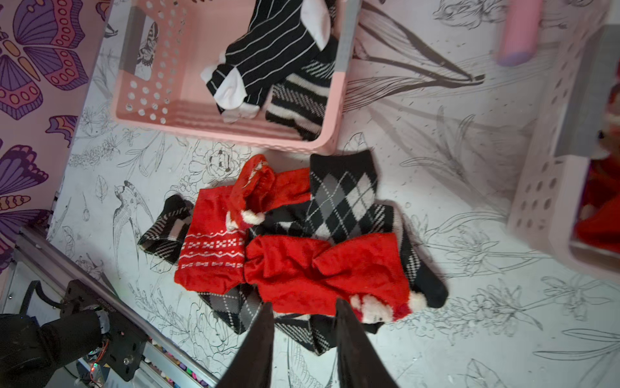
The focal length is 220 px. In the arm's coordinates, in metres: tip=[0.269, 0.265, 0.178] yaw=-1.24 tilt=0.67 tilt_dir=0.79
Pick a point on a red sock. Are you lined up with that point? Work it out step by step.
Red sock: at (322, 269)
Spot straight below the gripper: (348, 261)
Gap right in the image ≈ -0.024 m
Gap up in the image ≈ -0.008 m
Image right, in the arm's axes = (cos(yaw), sin(yaw)) = (cos(-1.24), sin(-1.24)) = (0.325, -0.946)
Image up, in the arm's axes = (-sin(yaw), cos(yaw)) = (0.946, 0.325)
Move = gap right · image right + gap up · image up = -0.024 · (0.325, -0.946) + (-0.008) · (0.946, 0.325) = (-0.015, 0.020) m
Target = tip + move = (0.269, 0.265) + (-0.015, 0.020) = (0.254, 0.285) m
Distance to move = √((-0.015)² + 0.020²) = 0.025 m
Lined up (within 0.02 m)? 0.025 ≥ 0.02, so no
